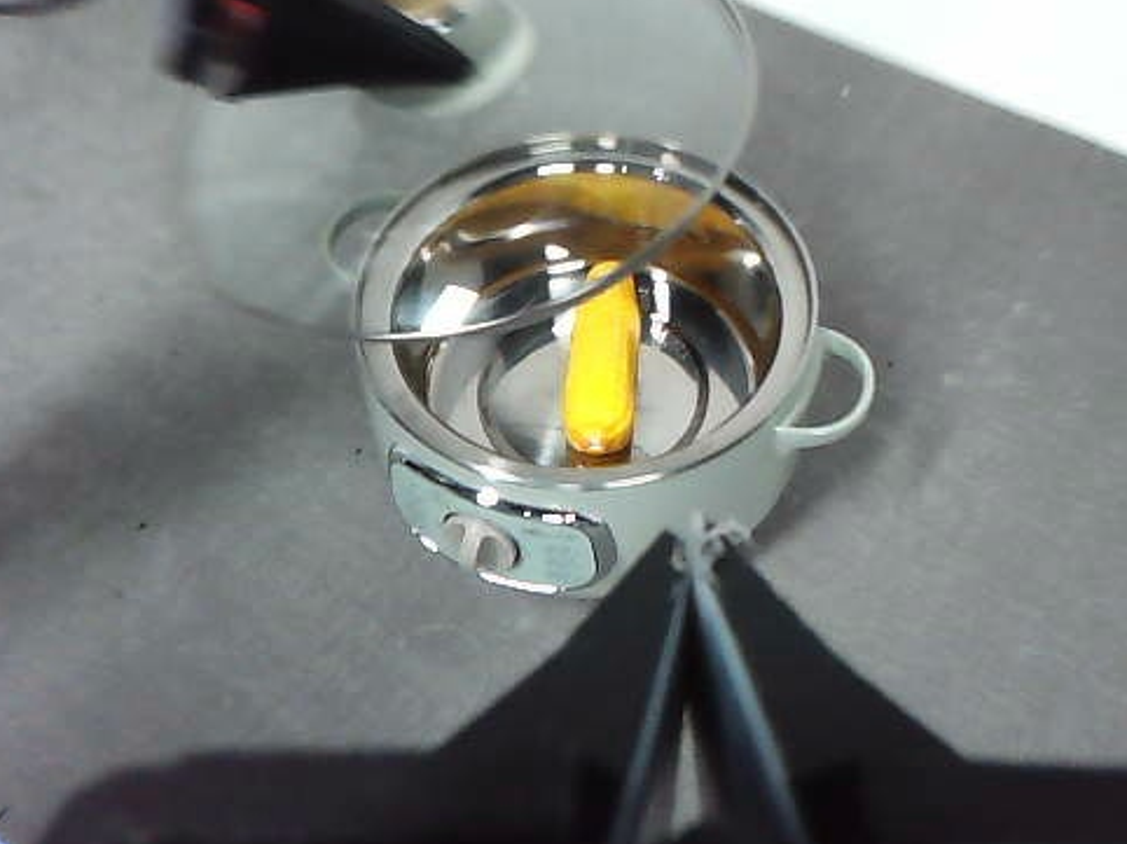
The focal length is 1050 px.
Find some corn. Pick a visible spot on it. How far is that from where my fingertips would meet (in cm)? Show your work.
Where the fingertips would meet: at (700, 555), depth: about 13.4 cm
Corn: at (606, 370), depth: about 56.1 cm
Forward = object depth - fingertip depth = 56.1 - 13.4 = 42.7 cm
Right of the fingertips: about -5.0 cm
Down from the fingertips: about -1.6 cm
Total distance = sqrt(forward^2 + right^2 + down^2) = sqrt(42.7^2 + (-5.0)^2 + (-1.6)^2) = 43.0 cm
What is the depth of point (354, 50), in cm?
40.8
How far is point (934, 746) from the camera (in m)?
0.08
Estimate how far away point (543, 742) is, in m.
0.08
